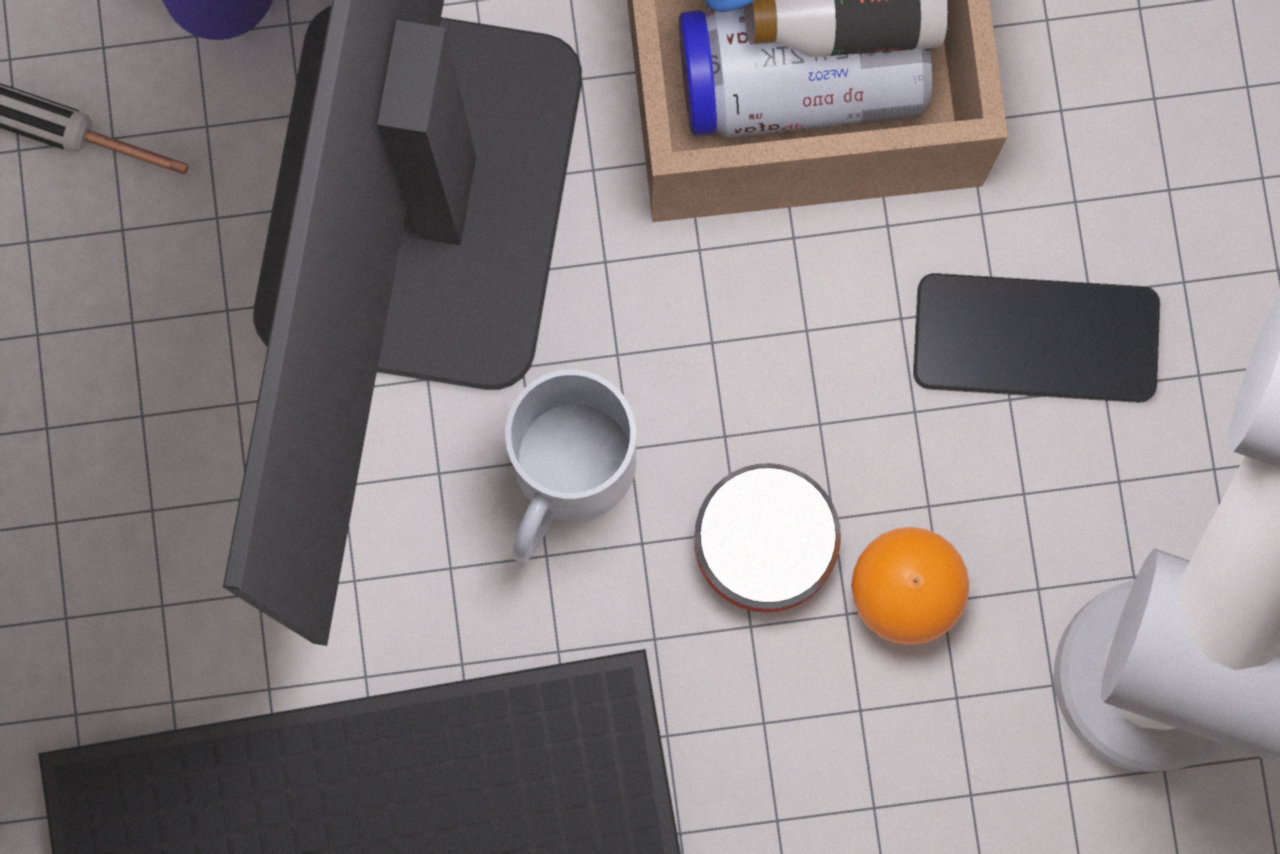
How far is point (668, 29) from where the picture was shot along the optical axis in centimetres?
172.2

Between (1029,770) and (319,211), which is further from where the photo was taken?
(1029,770)

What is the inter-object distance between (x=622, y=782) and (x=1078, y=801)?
26.6 cm

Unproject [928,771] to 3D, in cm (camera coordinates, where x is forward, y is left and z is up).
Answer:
(165.9, -16.8, -20.1)

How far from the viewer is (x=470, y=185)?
66.76 inches

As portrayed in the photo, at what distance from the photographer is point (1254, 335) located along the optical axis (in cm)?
169.7

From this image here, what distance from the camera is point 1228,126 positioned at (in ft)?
5.628

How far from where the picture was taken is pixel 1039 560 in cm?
167.7

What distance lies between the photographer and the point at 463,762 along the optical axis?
1646 mm

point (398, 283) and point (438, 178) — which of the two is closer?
point (438, 178)

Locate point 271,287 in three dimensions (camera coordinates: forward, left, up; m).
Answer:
(1.692, 0.219, 0.083)

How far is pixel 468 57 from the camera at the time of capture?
1712mm

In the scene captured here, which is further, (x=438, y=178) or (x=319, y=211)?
(x=438, y=178)

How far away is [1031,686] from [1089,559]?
83mm

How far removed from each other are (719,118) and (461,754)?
1.308 feet

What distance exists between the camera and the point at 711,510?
1646 mm

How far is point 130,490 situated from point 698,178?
387 millimetres
